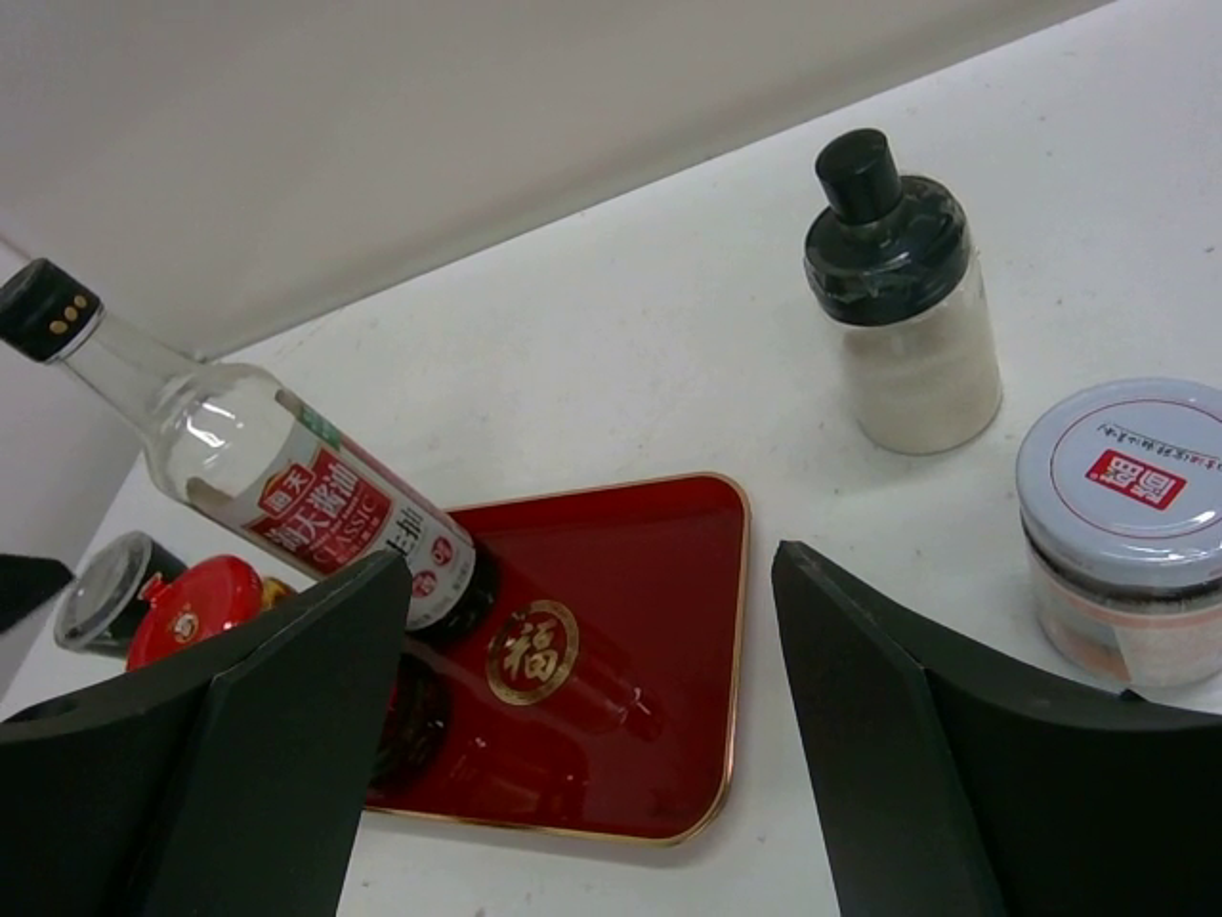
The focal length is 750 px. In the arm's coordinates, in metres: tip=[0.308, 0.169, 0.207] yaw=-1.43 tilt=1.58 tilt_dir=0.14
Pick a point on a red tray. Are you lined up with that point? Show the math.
Red tray: pixel (596, 682)
Going straight down, the gripper lands at: (849, 807)
Error right in the picture ≈ -0.103 m
Error up in the picture ≈ 0.069 m
Picture right, in the arm's axes = (cos(yaw), sin(yaw)) = (cos(-1.43), sin(-1.43)) = (0.140, -0.990)
Picture up, in the arm's axes = (-sin(yaw), cos(yaw)) = (0.990, 0.140)
Move = error right * picture right + error up * picture up = -0.103 * (0.140, -0.990) + 0.069 * (0.990, 0.140) = (0.054, 0.112) m
New position = tip + move = (0.308, 0.169) + (0.054, 0.112) = (0.362, 0.281) m
Length of the move = sqrt(0.054^2 + 0.112^2) = 0.124 m
Lined up (within 0.02 m)? 0.124 >= 0.02, so no
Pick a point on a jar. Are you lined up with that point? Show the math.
Jar: pixel (1121, 463)
Going straight down, the gripper lands at: (849, 807)
Error right in the picture ≈ 0.112 m
Error up in the picture ≈ 0.050 m
Picture right, in the arm's axes = (cos(yaw), sin(yaw)) = (cos(-1.43), sin(-1.43)) = (0.140, -0.990)
Picture up, in the arm's axes = (-sin(yaw), cos(yaw)) = (0.990, 0.140)
Move = error right * picture right + error up * picture up = 0.112 * (0.140, -0.990) + 0.050 * (0.990, 0.140) = (0.065, -0.104) m
New position = tip + move = (0.308, 0.169) + (0.065, -0.104) = (0.373, 0.065) m
Length of the move = sqrt(0.065^2 + (-0.104)^2) = 0.123 m
Lined up (within 0.02 m)? 0.123 >= 0.02, so no
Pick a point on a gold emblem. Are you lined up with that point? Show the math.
Gold emblem: pixel (531, 650)
Going straight down, the gripper lands at: (849, 807)
Error right in the picture ≈ -0.141 m
Error up in the picture ≈ 0.095 m
Picture right, in the arm's axes = (cos(yaw), sin(yaw)) = (cos(-1.43), sin(-1.43)) = (0.140, -0.990)
Picture up, in the arm's axes = (-sin(yaw), cos(yaw)) = (0.990, 0.140)
Move = error right * picture right + error up * picture up = -0.141 * (0.140, -0.990) + 0.095 * (0.990, 0.140) = (0.074, 0.153) m
New position = tip + move = (0.308, 0.169) + (0.074, 0.153) = (0.382, 0.322) m
Length of the move = sqrt(0.074^2 + 0.153^2) = 0.170 m
Lined up (within 0.02 m)? 0.170 >= 0.02, so no
